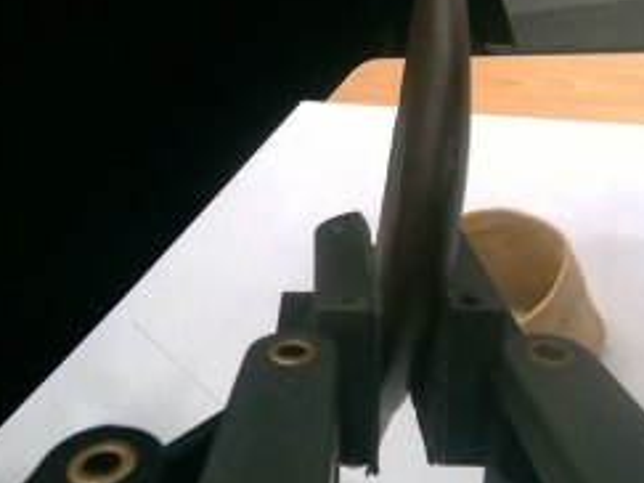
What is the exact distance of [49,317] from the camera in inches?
42.51

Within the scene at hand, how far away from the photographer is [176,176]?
120.0cm

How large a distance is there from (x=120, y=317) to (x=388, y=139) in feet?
0.983

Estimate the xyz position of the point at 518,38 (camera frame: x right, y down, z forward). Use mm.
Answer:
(582, -602, 1687)

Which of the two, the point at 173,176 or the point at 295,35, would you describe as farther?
the point at 295,35

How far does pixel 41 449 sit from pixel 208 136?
0.854 m

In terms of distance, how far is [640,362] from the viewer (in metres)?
0.272

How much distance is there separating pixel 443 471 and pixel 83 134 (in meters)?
0.966

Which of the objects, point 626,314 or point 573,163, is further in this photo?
point 573,163

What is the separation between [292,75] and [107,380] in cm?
101.0

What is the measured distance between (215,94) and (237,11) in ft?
0.593

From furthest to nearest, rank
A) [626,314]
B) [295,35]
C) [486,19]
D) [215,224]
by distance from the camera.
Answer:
[486,19], [295,35], [215,224], [626,314]

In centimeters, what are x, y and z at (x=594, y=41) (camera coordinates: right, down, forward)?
(72.4, -53.1, 150.2)

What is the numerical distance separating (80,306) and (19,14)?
52.9 cm

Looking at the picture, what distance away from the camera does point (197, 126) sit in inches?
47.70

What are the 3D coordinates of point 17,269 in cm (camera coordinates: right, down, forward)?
(-54.1, 4.9, 102.9)

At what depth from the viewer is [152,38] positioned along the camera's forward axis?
110.6cm

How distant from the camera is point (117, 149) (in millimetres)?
1104

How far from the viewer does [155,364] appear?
18.58 inches

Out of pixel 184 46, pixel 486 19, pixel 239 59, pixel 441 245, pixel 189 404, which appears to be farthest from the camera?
pixel 486 19

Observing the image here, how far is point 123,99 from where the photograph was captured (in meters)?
1.093

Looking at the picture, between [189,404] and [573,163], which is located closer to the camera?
[573,163]

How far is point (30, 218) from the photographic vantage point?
3.364 ft
